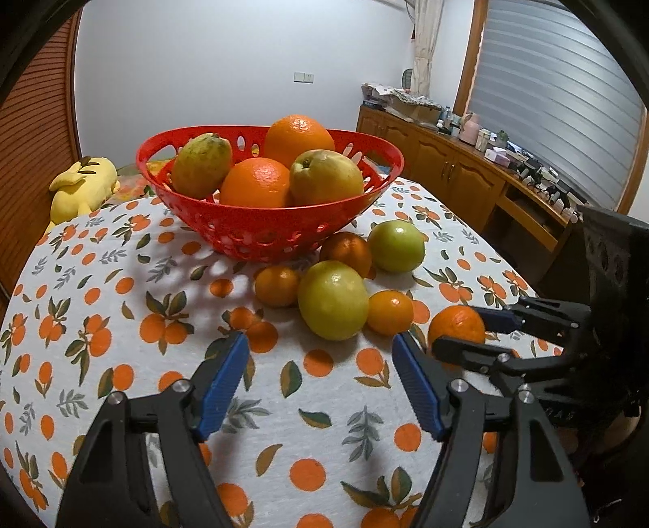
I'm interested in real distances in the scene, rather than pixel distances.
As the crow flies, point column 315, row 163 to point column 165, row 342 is 171 mm.
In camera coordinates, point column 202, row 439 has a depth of 57 mm.
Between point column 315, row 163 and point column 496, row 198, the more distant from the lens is point column 496, row 198.
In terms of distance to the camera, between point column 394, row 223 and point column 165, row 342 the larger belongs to point column 394, row 223.
